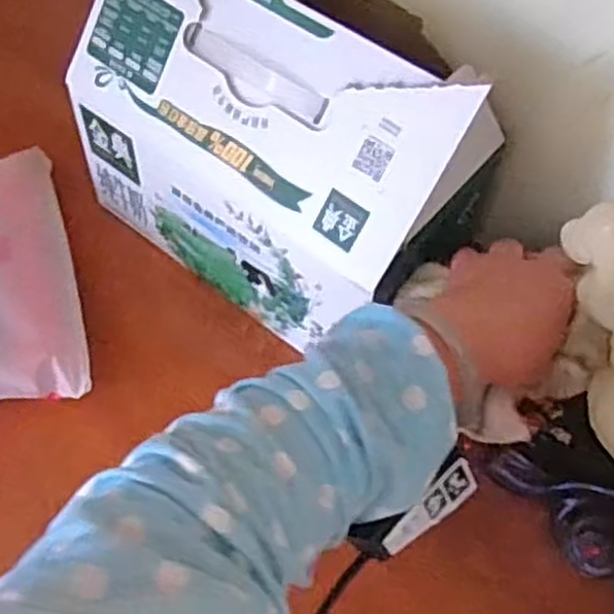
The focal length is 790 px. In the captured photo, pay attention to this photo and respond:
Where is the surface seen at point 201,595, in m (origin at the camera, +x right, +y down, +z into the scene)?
(-0.036, 0.099, 0.278)

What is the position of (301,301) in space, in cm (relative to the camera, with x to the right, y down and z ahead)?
(-0.4, -0.4, 56.4)

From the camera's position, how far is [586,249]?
41.5 centimetres

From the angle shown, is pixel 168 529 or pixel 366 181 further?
pixel 366 181

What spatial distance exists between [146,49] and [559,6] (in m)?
0.29

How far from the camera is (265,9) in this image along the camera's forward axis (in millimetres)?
488

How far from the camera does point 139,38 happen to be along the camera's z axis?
52.7 cm

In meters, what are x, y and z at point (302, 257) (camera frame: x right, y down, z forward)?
(-0.003, -0.033, 0.518)

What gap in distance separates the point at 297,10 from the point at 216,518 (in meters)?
0.32

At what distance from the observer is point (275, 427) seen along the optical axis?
338 millimetres

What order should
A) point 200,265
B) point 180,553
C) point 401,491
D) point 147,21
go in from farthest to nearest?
point 200,265 > point 147,21 > point 401,491 > point 180,553

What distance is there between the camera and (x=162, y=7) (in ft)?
1.69

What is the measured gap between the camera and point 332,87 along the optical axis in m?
0.47

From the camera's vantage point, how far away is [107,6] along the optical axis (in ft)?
1.75

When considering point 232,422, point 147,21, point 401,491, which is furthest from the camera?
point 147,21

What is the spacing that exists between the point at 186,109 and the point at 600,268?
28.0 cm

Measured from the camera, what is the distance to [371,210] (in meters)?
0.47

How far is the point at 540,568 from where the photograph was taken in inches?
21.25

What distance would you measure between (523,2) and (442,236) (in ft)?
0.56

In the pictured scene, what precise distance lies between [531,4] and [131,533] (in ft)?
1.46

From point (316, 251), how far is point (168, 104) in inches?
5.78

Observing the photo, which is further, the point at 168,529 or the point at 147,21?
the point at 147,21

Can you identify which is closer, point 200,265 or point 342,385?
point 342,385
